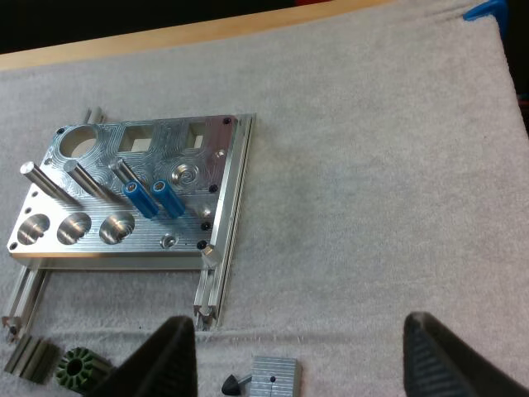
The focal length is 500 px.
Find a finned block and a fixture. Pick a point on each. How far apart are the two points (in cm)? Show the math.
Finned block: pixel (272, 374), depth ~ 44.9 cm
Fixture: pixel (198, 150), depth ~ 57.1 cm
Gap across the image ~ 22.9 cm
Depth gap = 57.1 - 44.9 = 12.2 cm
Distance = sqrt(gap across the image**2 + depth gap**2) = sqrt(22.9**2 + 12.2**2) = 25.9 cm
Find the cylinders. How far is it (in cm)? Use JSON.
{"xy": [170, 200], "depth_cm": 50.6}
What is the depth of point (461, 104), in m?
0.598
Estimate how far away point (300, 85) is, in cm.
66.9
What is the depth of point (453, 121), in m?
0.588
